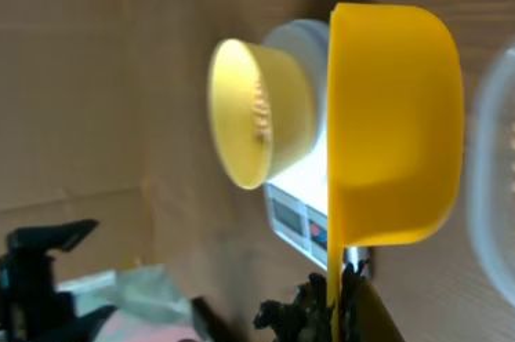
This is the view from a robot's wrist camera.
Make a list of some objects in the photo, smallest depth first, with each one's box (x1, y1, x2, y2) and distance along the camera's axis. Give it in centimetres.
yellow cup: [208, 39, 318, 189]; 38.1 cm
white digital scale: [262, 19, 369, 269]; 42.6 cm

